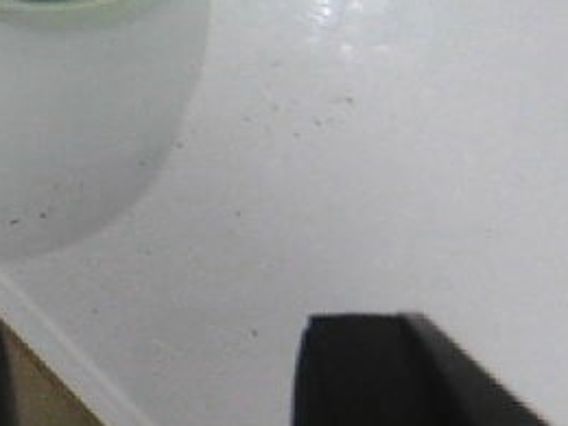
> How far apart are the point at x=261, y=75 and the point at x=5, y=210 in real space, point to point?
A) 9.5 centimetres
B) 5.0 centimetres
A
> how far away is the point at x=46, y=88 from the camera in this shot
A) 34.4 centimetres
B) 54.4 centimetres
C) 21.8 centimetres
A
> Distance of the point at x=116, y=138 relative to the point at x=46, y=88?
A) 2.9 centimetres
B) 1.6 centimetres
A
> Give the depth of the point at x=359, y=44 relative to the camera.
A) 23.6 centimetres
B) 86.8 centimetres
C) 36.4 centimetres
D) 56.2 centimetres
C
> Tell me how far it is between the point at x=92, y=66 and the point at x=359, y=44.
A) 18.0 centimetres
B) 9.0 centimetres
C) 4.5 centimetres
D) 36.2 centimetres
B
